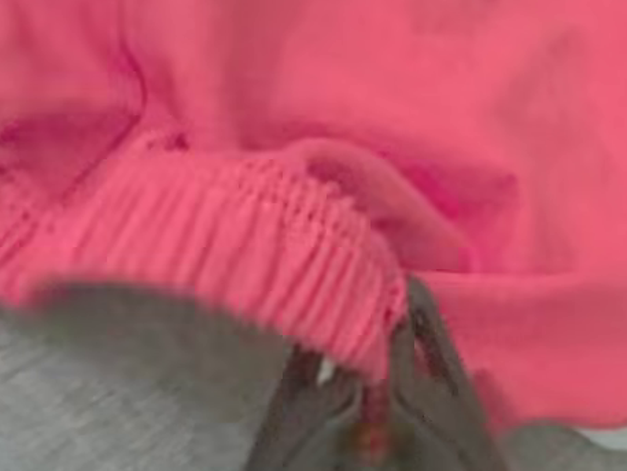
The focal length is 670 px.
Relative to the camera, the ribbed elastic waistband located at (177, 230) sits at a depth of 0.087 m.
Between the point at (96, 324) and the point at (302, 422), the one that lies farther from the camera is the point at (96, 324).
The point at (286, 11) lies at roughly 0.131 m from the camera.
Seen from the camera, the point at (325, 414) lies at a depth of 0.077 m.
The point at (377, 322) lies at roughly 0.085 m from the camera.
The point at (563, 114) has a depth from the camera of 0.158 m.
The depth of the point at (102, 26) is 0.118 m.
The segment joining the ribbed elastic waistband located at (177, 230) and the point at (325, 414) has a length of 0.030 m.
